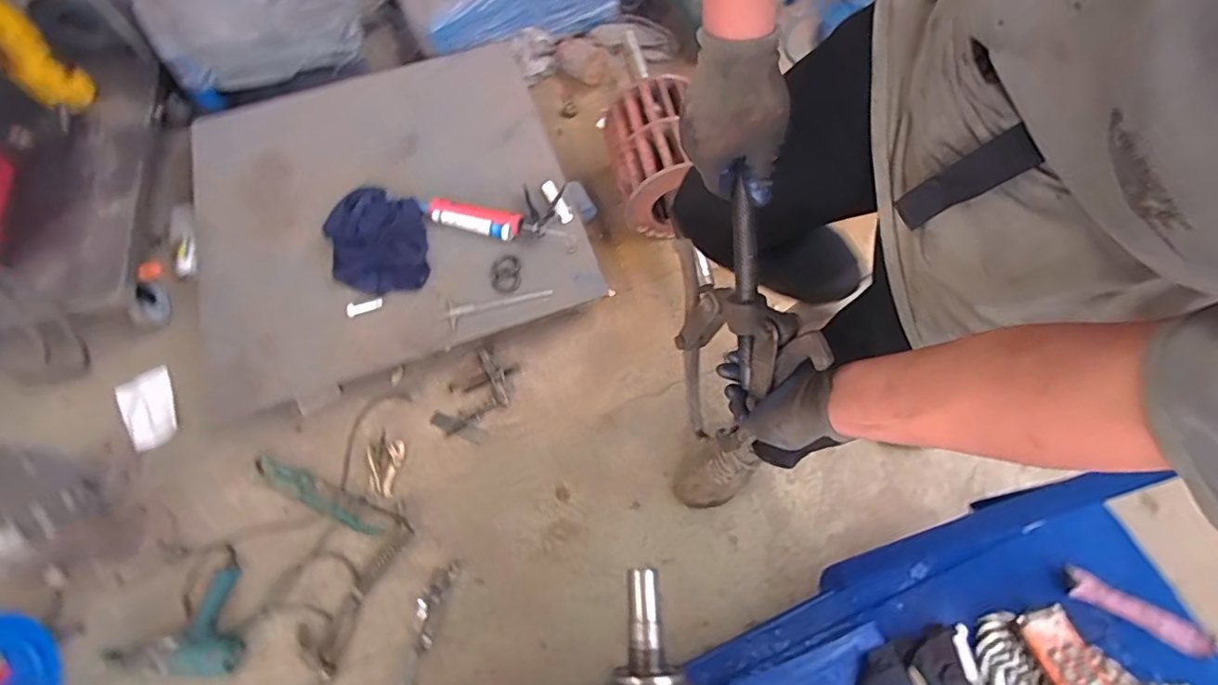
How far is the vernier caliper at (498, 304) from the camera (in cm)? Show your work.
Edges: (449, 325), (551, 289)
Physical size ≈ 26.6 cm
Size in pixels = √((551 - 449)² + (325 - 289)²) = 108 px
Focal length ≈ 530 px
Depth = focal length · physical size / size in pixels = 530 · 26.6 / 108 = 130.5 cm
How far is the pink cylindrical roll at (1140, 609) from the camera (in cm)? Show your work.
Edges: (1066, 577), (1217, 653)
Physical size ≈ 28.6 cm
Size in pixels = √((1217 - 1066)² + (653 - 577)²) = 169 px
Depth = focal length · physical size / size in pixels = 530 · 28.6 / 169 = 89.7 cm
